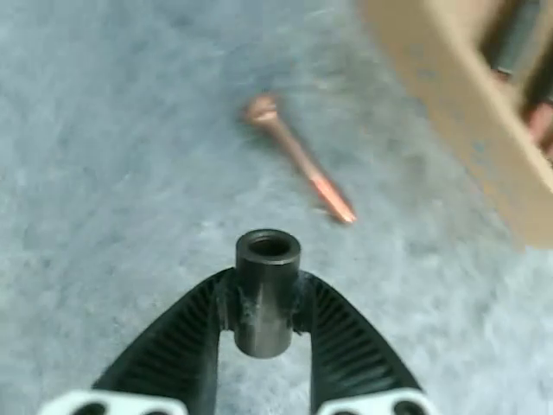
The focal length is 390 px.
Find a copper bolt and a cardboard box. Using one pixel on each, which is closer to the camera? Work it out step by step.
Copper bolt: at (262, 110), depth: about 17.4 cm
Cardboard box: at (430, 38), depth: about 14.7 cm
Depths: 14.7 < 17.4
Answer: cardboard box
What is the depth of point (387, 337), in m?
0.198
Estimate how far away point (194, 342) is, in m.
0.095
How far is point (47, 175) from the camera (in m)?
0.185
